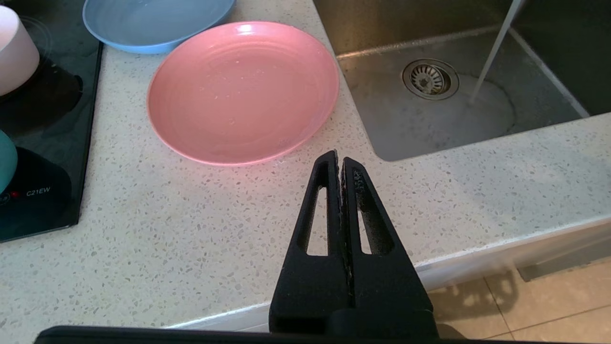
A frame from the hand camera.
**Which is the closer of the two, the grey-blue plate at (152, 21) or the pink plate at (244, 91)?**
The pink plate

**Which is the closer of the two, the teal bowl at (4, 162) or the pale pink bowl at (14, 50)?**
The teal bowl

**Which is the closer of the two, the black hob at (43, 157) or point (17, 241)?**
Point (17, 241)

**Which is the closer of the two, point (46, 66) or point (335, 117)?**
Point (335, 117)

